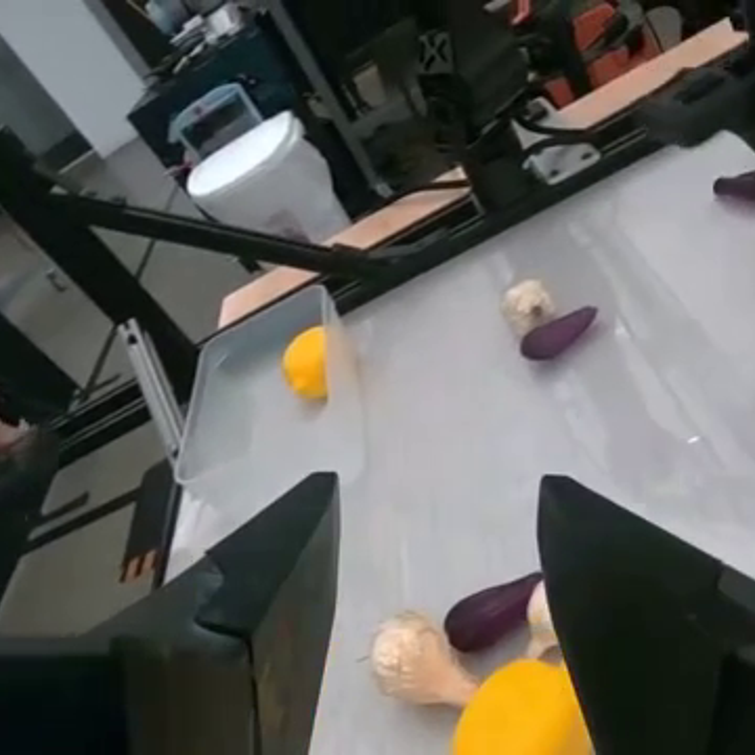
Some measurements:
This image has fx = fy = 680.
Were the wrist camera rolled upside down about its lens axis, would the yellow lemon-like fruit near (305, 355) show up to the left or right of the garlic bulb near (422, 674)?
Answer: right
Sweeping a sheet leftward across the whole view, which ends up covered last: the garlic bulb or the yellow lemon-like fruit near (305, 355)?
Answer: the yellow lemon-like fruit
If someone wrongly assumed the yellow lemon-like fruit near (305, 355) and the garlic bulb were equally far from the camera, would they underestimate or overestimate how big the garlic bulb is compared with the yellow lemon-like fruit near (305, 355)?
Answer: overestimate
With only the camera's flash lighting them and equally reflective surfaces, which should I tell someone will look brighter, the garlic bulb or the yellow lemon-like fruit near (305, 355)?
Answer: the garlic bulb
